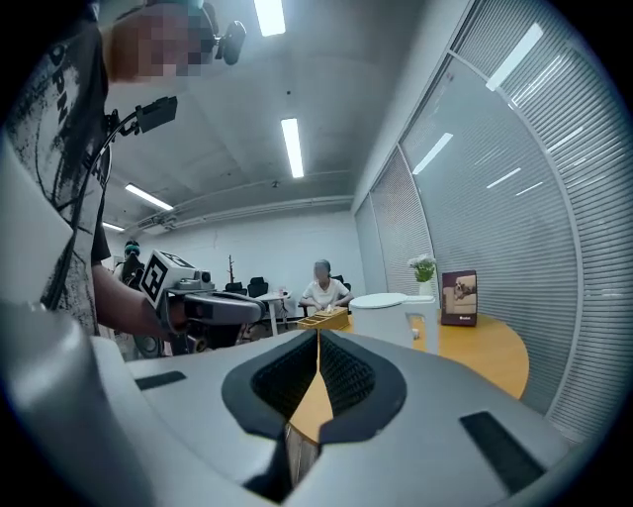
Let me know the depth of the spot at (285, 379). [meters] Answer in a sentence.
The z-distance from the camera to the spot at (285, 379) is 0.07 metres.
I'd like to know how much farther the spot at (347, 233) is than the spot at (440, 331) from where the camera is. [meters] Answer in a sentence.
From the viewpoint, the spot at (347, 233) is farther than the spot at (440, 331) by approximately 3.14 metres.
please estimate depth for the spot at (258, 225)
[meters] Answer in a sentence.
Along the camera's viewing axis, the spot at (258, 225) is 3.72 metres out.
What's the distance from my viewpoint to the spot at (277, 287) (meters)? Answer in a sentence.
The camera is separated from the spot at (277, 287) by 3.47 metres.
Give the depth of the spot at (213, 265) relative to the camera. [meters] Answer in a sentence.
Measured from the camera, the spot at (213, 265) is 3.58 metres away.
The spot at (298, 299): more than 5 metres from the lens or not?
No.
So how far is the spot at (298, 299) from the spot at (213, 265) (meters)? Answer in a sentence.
A straight line from the spot at (298, 299) to the spot at (213, 265) would be 2.51 metres long.
